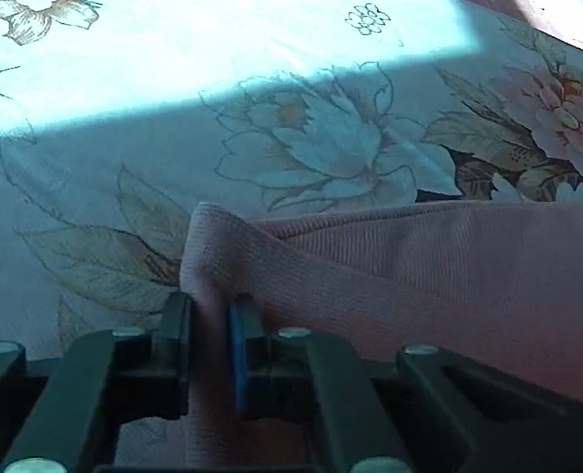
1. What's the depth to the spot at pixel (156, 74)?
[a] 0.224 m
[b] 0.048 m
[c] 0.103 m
[a]
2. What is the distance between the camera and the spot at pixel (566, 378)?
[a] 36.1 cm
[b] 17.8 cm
[b]
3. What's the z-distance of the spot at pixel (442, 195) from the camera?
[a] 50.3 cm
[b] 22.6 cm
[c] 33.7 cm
[b]
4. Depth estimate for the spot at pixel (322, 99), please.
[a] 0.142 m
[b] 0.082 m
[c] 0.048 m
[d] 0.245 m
[d]
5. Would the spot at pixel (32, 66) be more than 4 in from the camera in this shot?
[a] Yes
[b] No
[a]
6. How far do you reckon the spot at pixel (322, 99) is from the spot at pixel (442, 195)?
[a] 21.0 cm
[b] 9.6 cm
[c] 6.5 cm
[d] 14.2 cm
[c]
